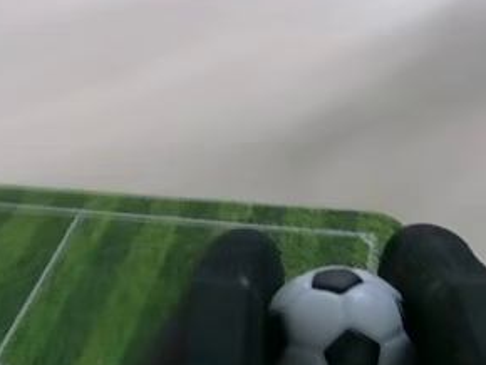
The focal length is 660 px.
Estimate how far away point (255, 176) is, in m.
0.257
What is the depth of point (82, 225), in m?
0.242
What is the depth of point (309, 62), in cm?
32.4
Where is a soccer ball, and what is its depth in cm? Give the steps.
Position in the image: (339, 349)
Endpoints: (277, 349), (411, 349)
Size in pixels = 411 - 277 = 134 px
Physical size ≈ 1.6 cm
Depth = focal length · physical size / size in pixels = 660 · 1.6 / 134 = 7.9 cm
